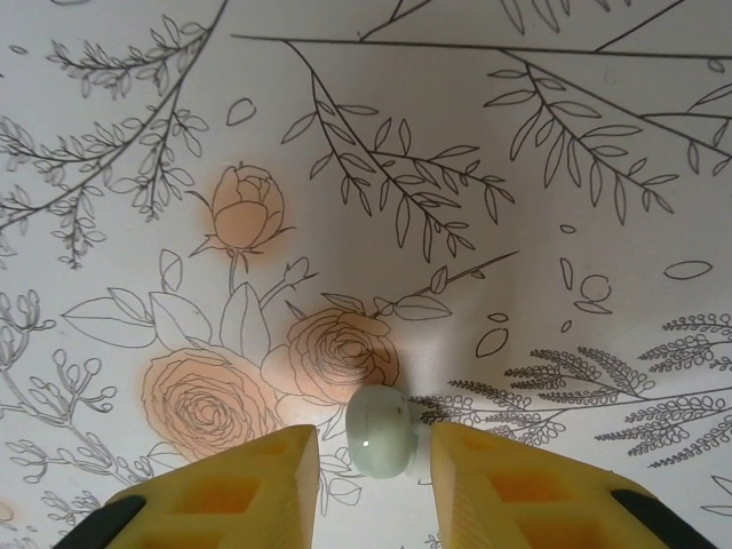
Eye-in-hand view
Comparing point x=221, y=176 with point x=390, y=480, the object at greater depth is point x=390, y=480.
Comparing point x=172, y=87 with point x=557, y=491, the object at greater depth is point x=172, y=87.
Comparing point x=317, y=334 with point x=439, y=53, the object at greater depth is point x=317, y=334.
